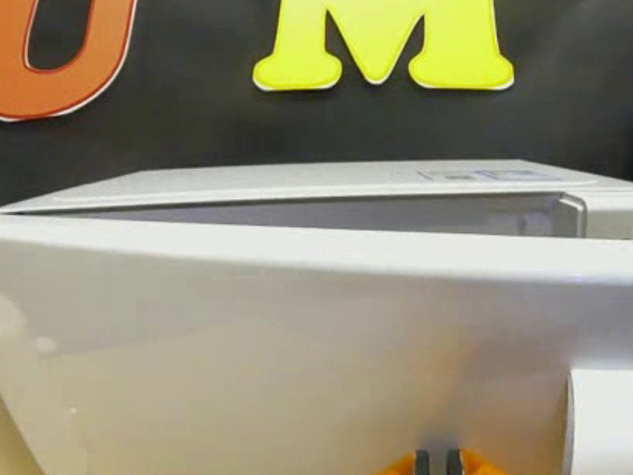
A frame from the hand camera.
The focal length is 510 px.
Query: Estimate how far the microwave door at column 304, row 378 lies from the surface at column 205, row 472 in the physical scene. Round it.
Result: around 8 cm
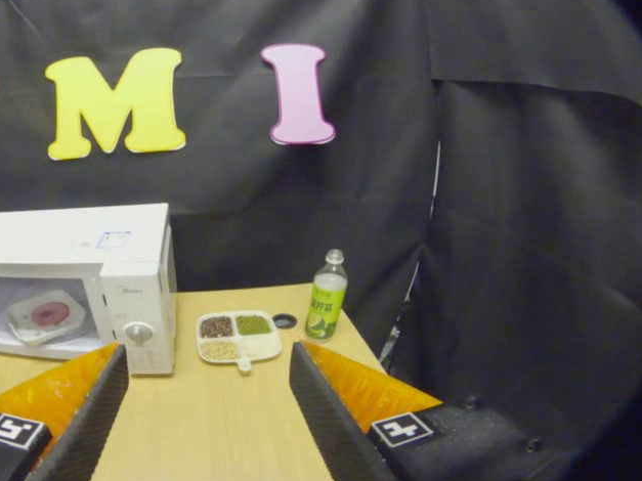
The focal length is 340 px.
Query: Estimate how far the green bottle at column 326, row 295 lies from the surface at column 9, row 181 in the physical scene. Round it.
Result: around 83 cm
